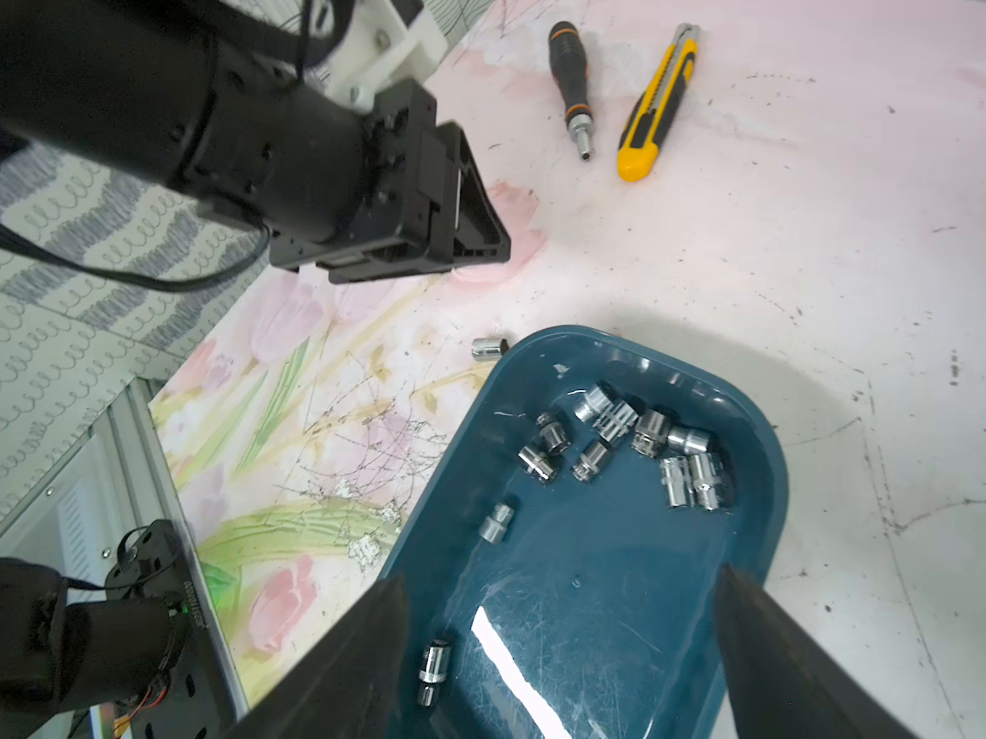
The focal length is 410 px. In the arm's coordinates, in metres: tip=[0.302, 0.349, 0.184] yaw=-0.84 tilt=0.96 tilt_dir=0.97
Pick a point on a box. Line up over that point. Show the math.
Box: pixel (610, 608)
Spot straight below the gripper: (648, 588)
Offset right in the picture ≈ -0.023 m
Offset up in the picture ≈ -0.010 m
Picture right, in the arm's axes = (cos(yaw), sin(yaw)) = (cos(-0.84), sin(-0.84)) = (0.667, -0.745)
Picture up, in the arm's axes = (-sin(yaw), cos(yaw)) = (0.745, 0.667)
Move = offset right × picture right + offset up × picture up = -0.023 × (0.667, -0.745) + (-0.010) × (0.745, 0.667) = (-0.023, 0.010) m
Goal = tip + move = (0.302, 0.349) + (-0.023, 0.010) = (0.279, 0.359) m
Distance to move = √((-0.023)² + 0.010²) = 0.025 m
Lined up to begin with (within 0.02 m)? 0.025 ≥ 0.02, so no
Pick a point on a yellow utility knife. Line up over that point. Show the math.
Yellow utility knife: pixel (657, 101)
Spot straight below the gripper: (648, 588)
Offset right in the picture ≈ 0.041 m
Offset up in the picture ≈ 0.346 m
Picture right, in the arm's axes = (cos(yaw), sin(yaw)) = (cos(-0.84), sin(-0.84)) = (0.667, -0.745)
Picture up, in the arm's axes = (-sin(yaw), cos(yaw)) = (0.745, 0.667)
Move = offset right × picture right + offset up × picture up = 0.041 × (0.667, -0.745) + 0.346 × (0.745, 0.667) = (0.285, 0.200) m
Goal = tip + move = (0.302, 0.349) + (0.285, 0.200) = (0.587, 0.549) m
Distance to move = √(0.285² + 0.200²) = 0.348 m
Lined up to begin with (within 0.02 m)? 0.348 ≥ 0.02, so no
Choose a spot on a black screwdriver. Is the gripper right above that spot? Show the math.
Black screwdriver: pixel (569, 89)
Spot straight below the gripper: (648, 588)
Offset right in the picture ≈ -0.035 m
Offset up in the picture ≈ 0.383 m
Picture right, in the arm's axes = (cos(yaw), sin(yaw)) = (cos(-0.84), sin(-0.84)) = (0.667, -0.745)
Picture up, in the arm's axes = (-sin(yaw), cos(yaw)) = (0.745, 0.667)
Move = offset right × picture right + offset up × picture up = -0.035 × (0.667, -0.745) + 0.383 × (0.745, 0.667) = (0.262, 0.282) m
Goal = tip + move = (0.302, 0.349) + (0.262, 0.282) = (0.564, 0.631) m
Distance to move = √(0.262² + 0.282²) = 0.385 m
Lined up (within 0.02 m)? 0.385 ≥ 0.02, so no
